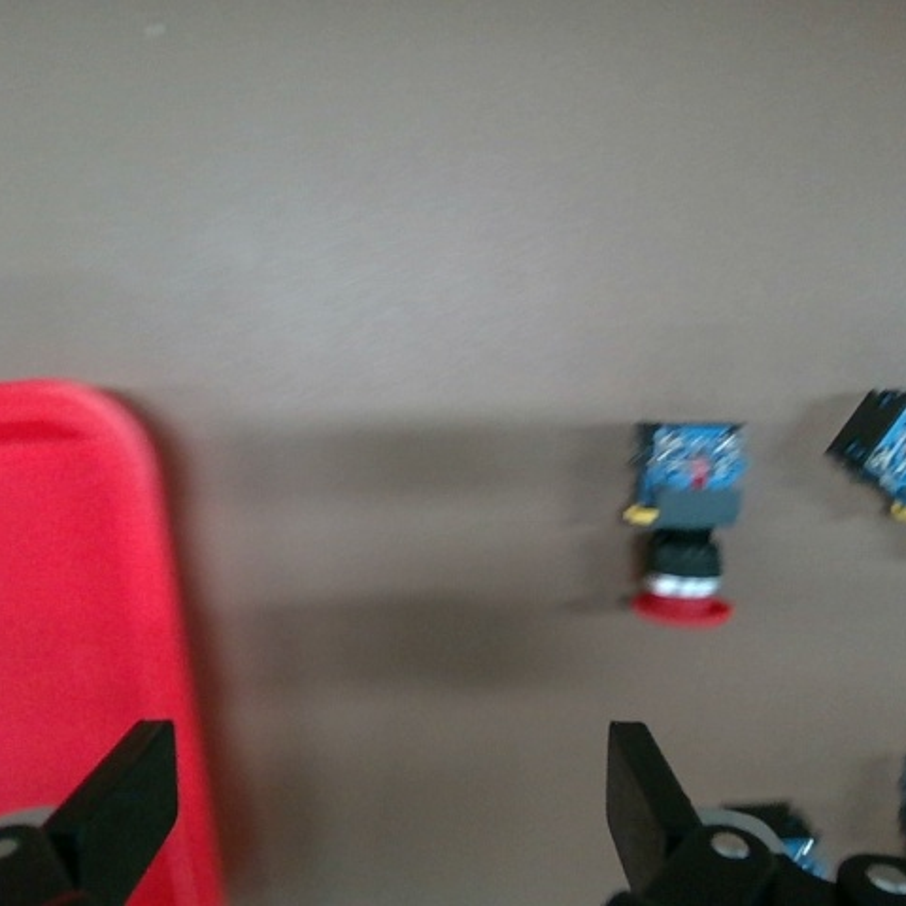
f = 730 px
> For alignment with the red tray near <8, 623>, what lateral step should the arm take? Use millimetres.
left: 165
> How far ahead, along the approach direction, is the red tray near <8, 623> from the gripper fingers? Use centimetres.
13.0
